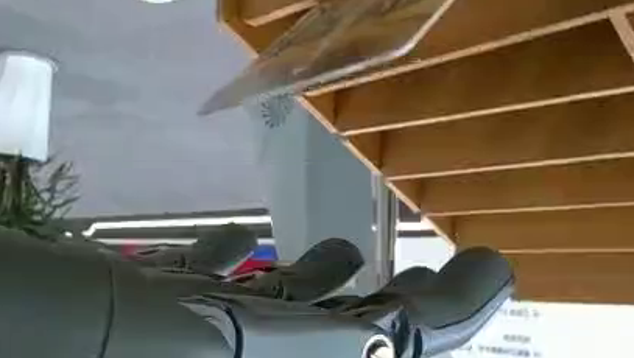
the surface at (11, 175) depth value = 2.70 m.
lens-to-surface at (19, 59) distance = 2.77 m.
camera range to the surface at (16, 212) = 2.62 m.
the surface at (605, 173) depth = 0.21 m.
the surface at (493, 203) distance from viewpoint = 0.24 m.
